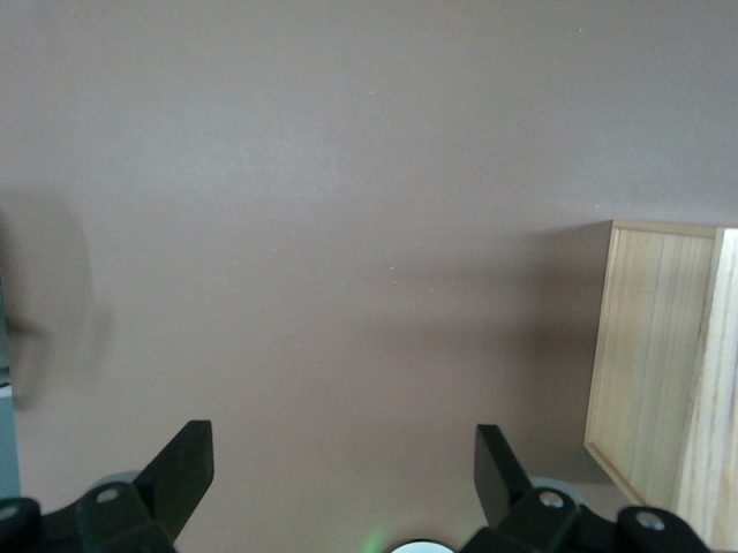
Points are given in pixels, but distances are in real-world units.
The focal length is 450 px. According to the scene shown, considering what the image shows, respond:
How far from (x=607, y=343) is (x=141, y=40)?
77.3 centimetres

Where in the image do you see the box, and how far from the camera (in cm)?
(657, 380), 51.5 cm

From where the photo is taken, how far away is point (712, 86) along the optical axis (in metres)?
0.596

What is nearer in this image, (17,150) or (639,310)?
(639,310)

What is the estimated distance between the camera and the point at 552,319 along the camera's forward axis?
655mm

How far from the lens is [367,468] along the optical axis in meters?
0.703

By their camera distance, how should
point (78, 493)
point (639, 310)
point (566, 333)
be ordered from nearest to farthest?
point (639, 310)
point (566, 333)
point (78, 493)

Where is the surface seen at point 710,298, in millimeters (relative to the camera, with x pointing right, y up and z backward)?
(331, -17, -433)

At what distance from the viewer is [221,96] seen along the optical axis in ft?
2.012

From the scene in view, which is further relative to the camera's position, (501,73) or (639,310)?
(501,73)

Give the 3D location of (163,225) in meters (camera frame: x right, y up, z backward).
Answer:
(-0.304, 0.082, -0.646)

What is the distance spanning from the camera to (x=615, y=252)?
621 millimetres

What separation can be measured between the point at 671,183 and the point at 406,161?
371 mm

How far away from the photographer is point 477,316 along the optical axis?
0.657m

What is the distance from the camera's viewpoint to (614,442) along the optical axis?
0.608 meters

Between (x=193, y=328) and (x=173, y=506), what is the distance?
0.589m

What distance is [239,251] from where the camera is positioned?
0.650 m

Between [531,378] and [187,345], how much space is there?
1.712ft
